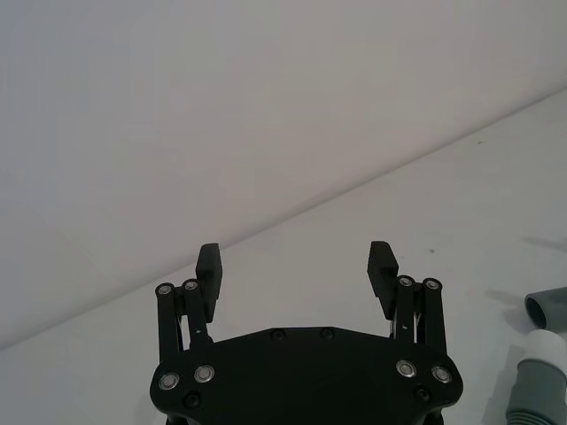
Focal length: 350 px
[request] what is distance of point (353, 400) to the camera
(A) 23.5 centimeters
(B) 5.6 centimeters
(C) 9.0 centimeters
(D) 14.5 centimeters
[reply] (C)
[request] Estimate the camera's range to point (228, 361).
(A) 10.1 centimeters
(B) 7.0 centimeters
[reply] (A)
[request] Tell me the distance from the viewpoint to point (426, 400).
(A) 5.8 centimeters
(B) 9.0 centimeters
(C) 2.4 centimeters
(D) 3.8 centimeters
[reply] (B)
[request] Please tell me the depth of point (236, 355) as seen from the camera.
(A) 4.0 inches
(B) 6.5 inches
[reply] (A)
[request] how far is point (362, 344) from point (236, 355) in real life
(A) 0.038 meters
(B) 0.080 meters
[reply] (A)
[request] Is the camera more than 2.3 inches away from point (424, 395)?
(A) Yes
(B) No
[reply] (A)
